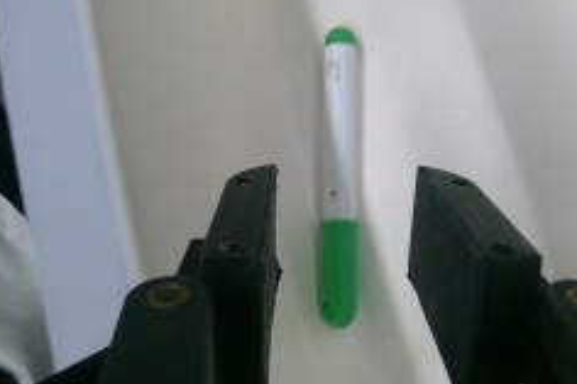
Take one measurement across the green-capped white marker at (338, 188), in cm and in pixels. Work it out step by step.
Real size ≈ 13.8 cm
Edge pixels: (336, 324), (342, 28)
Size in the image = √((342 − 336)² + (324 − 28)²) = 296 px
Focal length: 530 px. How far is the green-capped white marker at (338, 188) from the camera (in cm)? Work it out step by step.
Depth = focal length × real size / size in the image = 530 × 13.8 / 296 = 24.7 cm
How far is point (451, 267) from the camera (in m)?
0.082
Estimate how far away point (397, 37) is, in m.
0.252
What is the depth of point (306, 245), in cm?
24.2
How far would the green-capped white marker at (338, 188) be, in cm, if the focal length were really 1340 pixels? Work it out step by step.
Depth = focal length × real size / size in the image = 1340 × 13.8 / 296 = 62.5 cm
